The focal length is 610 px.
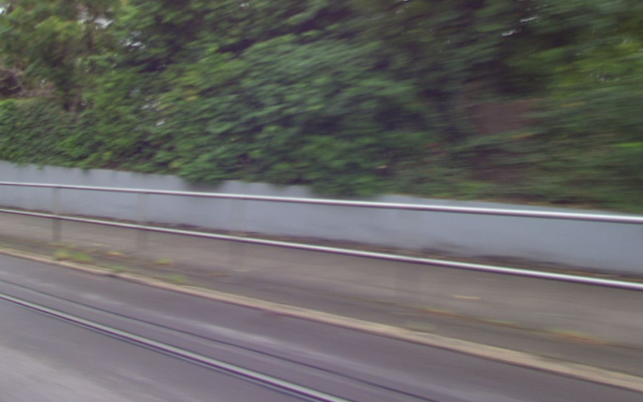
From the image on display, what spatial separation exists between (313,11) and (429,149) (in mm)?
2865

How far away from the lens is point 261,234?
370 inches

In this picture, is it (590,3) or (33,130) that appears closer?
(590,3)

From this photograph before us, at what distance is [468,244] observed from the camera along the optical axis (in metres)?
7.65

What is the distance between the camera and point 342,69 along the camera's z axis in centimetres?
854

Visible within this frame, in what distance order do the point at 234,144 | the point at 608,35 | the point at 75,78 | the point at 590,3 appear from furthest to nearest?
the point at 75,78, the point at 234,144, the point at 608,35, the point at 590,3

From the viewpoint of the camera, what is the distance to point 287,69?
8.89 metres

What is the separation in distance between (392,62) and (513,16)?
1.82 m

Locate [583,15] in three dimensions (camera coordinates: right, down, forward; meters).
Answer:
(2.87, -2.01, 7.02)

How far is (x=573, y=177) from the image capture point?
7873 millimetres

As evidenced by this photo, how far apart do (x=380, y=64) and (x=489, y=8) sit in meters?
1.79

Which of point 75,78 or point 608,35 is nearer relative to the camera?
point 608,35

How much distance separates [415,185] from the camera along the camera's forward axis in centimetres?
808

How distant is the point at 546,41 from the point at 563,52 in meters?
0.25

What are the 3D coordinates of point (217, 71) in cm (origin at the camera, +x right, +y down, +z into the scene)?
(-177, -214, 1007)

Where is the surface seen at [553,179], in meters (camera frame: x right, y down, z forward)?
(2.58, -0.26, 7.27)

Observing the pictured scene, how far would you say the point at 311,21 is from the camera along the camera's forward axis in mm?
9714

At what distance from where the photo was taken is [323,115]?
8.57m

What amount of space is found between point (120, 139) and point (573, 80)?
7.92 meters

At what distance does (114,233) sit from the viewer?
974 centimetres

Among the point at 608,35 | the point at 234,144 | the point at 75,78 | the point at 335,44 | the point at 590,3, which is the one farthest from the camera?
the point at 75,78

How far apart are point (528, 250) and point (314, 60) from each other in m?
3.74

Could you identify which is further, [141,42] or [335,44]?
[141,42]
